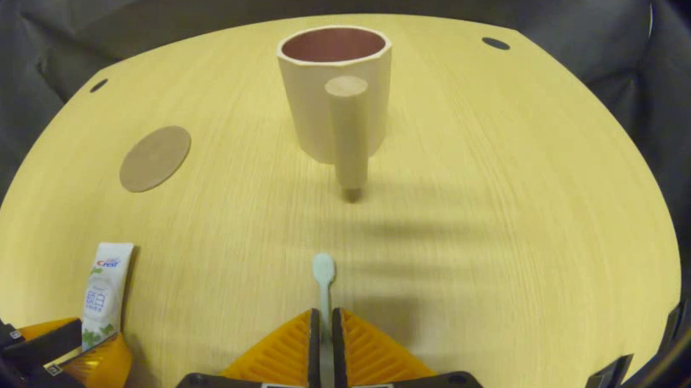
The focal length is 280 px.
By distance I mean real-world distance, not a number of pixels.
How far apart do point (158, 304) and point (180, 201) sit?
10.2 cm

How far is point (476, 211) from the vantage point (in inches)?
7.57

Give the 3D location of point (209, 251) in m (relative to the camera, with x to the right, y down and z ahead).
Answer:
(-0.099, 0.048, 0.182)

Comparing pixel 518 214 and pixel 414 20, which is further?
pixel 414 20

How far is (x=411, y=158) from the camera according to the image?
0.223 meters

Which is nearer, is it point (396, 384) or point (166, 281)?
point (396, 384)

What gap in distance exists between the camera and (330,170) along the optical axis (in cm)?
21.9

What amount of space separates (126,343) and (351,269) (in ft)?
0.646

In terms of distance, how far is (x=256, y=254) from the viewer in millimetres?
180

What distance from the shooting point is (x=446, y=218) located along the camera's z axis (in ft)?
0.625

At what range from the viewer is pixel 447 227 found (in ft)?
0.611

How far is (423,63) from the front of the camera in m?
0.315

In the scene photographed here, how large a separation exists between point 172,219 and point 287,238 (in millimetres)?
105

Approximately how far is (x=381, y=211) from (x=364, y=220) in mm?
15

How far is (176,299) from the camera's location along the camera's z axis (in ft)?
0.521

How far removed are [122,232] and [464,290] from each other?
28.6cm

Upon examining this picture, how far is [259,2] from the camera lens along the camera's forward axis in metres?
0.405

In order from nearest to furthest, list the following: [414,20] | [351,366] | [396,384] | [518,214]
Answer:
[396,384]
[351,366]
[518,214]
[414,20]

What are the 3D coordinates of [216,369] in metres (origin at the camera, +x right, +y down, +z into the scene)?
(-0.083, 0.132, 0.131)

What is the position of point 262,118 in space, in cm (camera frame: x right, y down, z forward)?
(-8.3, -8.8, 26.0)

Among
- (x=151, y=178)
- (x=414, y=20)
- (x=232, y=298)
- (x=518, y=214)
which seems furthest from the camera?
(x=414, y=20)

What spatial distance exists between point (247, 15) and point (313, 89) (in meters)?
0.482

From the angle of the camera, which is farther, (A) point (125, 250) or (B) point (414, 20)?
(B) point (414, 20)
